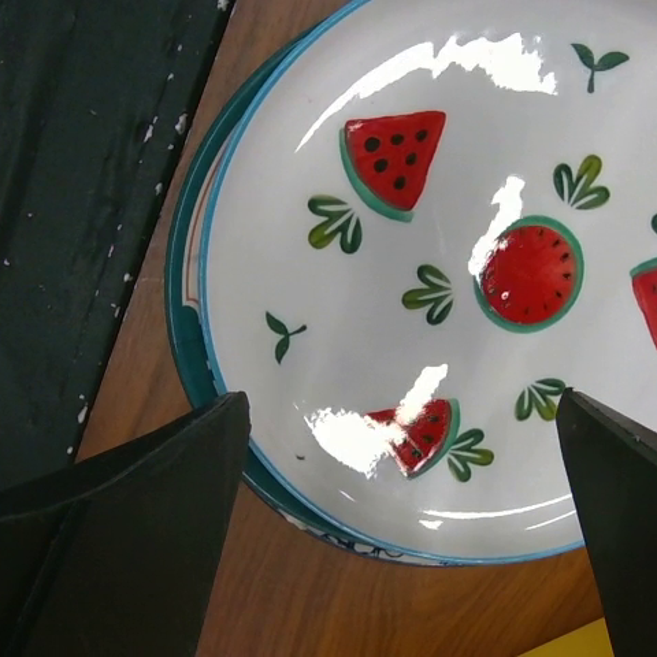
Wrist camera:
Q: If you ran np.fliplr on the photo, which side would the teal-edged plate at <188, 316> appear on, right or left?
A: right
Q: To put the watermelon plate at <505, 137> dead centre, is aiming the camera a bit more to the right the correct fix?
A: yes
